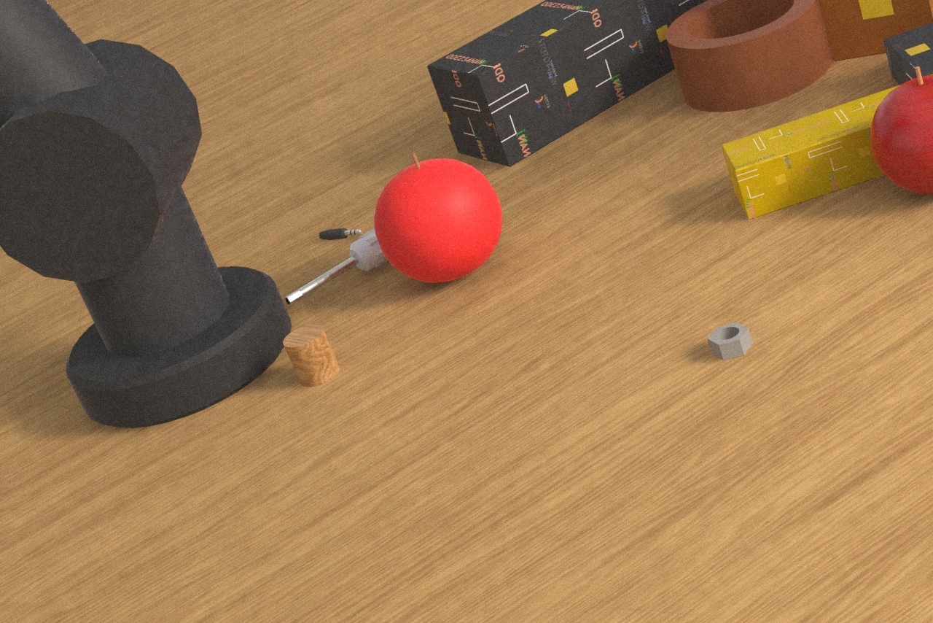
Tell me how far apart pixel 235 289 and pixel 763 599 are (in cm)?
49.6

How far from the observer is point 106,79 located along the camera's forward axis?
106.2 cm

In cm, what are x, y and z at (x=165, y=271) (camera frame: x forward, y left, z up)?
(108.6, 18.2, 2.5)

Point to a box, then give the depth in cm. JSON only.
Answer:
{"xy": [551, 72], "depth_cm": 127.3}

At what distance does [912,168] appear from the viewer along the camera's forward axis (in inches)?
39.37

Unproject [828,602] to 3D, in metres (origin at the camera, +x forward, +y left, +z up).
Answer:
(0.746, -0.151, -0.121)

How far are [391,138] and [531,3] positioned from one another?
0.842 feet

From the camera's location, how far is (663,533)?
82.7 centimetres

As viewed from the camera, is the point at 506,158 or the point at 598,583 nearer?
the point at 598,583

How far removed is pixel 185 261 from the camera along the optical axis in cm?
109.6

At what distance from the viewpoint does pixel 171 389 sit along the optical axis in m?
1.082

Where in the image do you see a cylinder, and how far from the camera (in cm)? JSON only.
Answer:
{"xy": [311, 355], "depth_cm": 106.5}

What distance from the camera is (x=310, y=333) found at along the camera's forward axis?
1072 millimetres

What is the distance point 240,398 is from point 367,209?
24.5 cm

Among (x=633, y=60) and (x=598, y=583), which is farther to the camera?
(x=633, y=60)

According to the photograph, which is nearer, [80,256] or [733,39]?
[80,256]

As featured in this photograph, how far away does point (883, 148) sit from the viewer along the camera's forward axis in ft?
3.312

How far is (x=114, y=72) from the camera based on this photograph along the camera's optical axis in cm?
107.3
